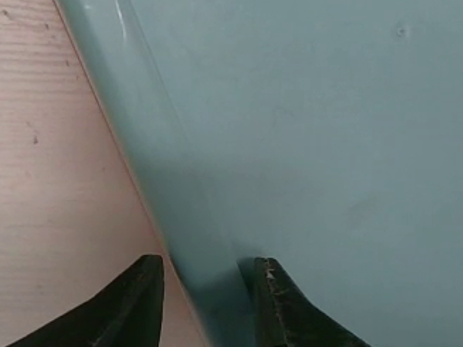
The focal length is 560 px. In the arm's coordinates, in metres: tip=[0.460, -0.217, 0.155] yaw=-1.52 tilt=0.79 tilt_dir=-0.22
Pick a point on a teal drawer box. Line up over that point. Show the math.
Teal drawer box: pixel (392, 75)
Going straight down, the gripper lands at: (205, 270)
Error right in the picture ≈ 0.050 m
Error up in the picture ≈ 0.052 m
Picture right, in the arm's axes = (cos(yaw), sin(yaw)) = (cos(-1.52), sin(-1.52)) = (0.051, -0.999)
Picture up, in the arm's axes = (-sin(yaw), cos(yaw)) = (0.999, 0.051)
Move = error right × picture right + error up × picture up = 0.050 × (0.051, -0.999) + 0.052 × (0.999, 0.051) = (0.054, -0.047) m
New position = tip + move = (0.460, -0.217) + (0.054, -0.047) = (0.514, -0.264) m
Distance to move = √(0.054² + (-0.047)²) = 0.072 m
Lined up to begin with (within 0.02 m)? 0.072 ≥ 0.02, so no
